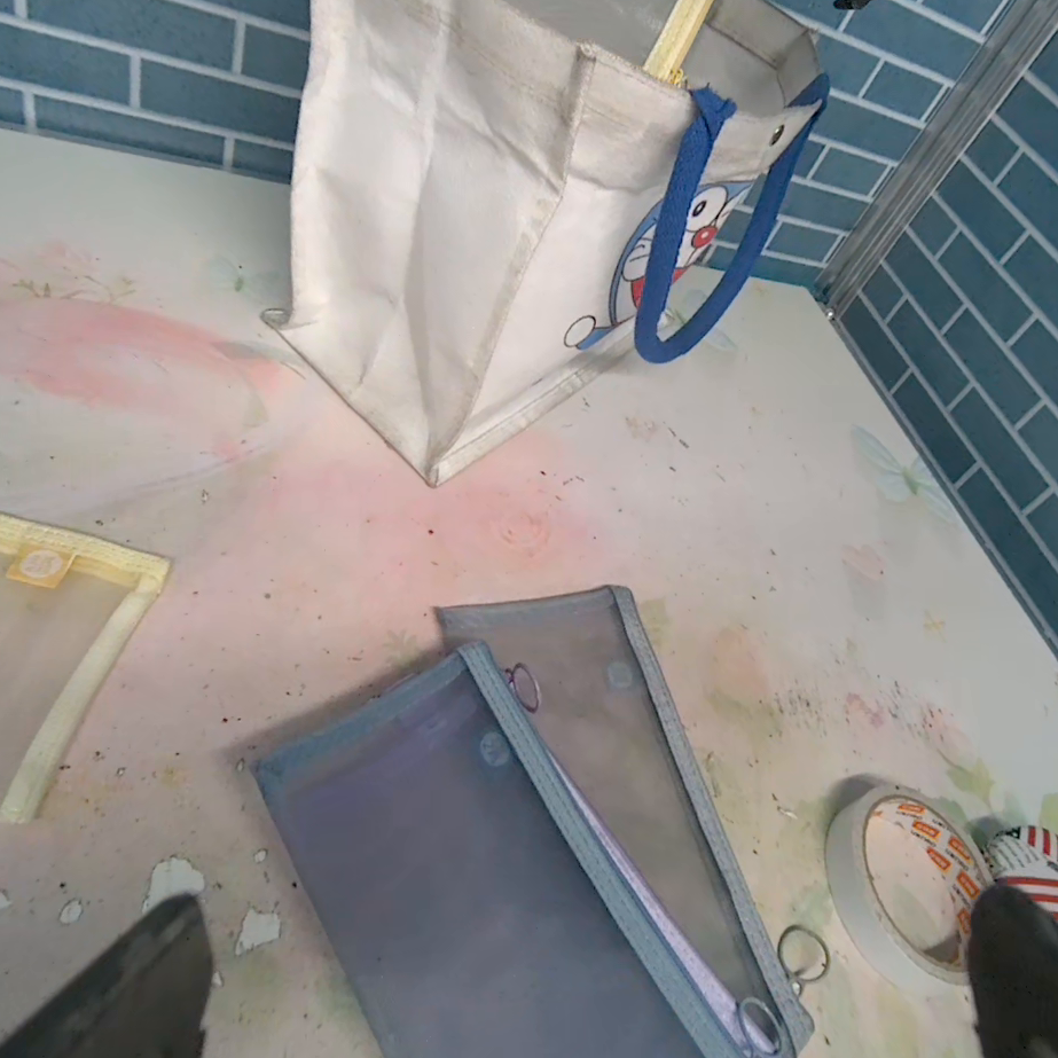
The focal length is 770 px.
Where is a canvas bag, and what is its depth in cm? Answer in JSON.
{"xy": [494, 158], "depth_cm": 37.0}
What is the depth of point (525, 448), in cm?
50.8
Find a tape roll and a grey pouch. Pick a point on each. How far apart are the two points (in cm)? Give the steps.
Tape roll: pixel (900, 855), depth ≈ 43.0 cm
Grey pouch: pixel (525, 989), depth ≈ 32.0 cm
Gap in the image plane ≈ 19.9 cm
Depth gap = 43.0 - 32.0 = 11.0 cm
Distance = sqrt(gap in the image plane^2 + depth gap^2) = sqrt(19.9^2 + 11.0^2) = 22.7 cm
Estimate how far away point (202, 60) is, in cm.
53.3
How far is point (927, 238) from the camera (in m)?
0.82
